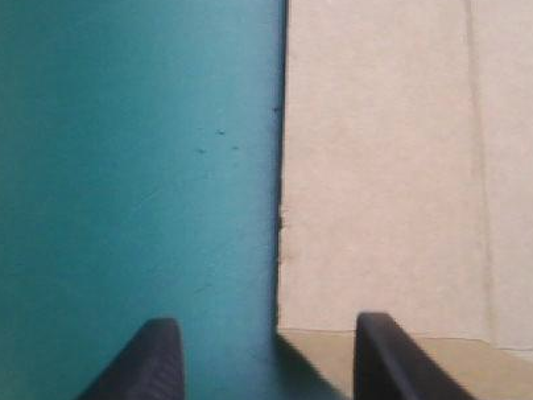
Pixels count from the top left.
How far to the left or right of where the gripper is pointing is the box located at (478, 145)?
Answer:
10.2 cm to the right
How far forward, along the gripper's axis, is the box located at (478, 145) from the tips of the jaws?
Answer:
19.6 cm
